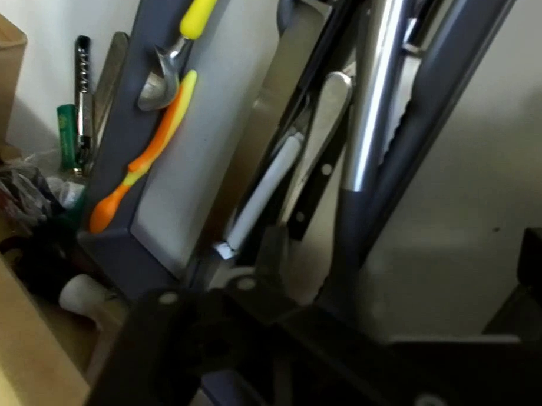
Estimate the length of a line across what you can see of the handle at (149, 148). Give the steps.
Physical size ≈ 16.3 cm
Edge pixels: (92, 232), (196, 81)
Size in pixels = √((196 - 92)² + (232 - 81)²) = 183 px
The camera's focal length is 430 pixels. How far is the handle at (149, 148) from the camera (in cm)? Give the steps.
Depth = focal length · physical size / size in pixels = 430 · 16.3 / 183 = 38.3 cm
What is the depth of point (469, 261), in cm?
25.8
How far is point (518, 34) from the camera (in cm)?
23.5
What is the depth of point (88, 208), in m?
0.381
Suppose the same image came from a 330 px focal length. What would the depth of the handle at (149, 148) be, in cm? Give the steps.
Depth = focal length · physical size / size in pixels = 330 · 16.3 / 183 = 29.4 cm
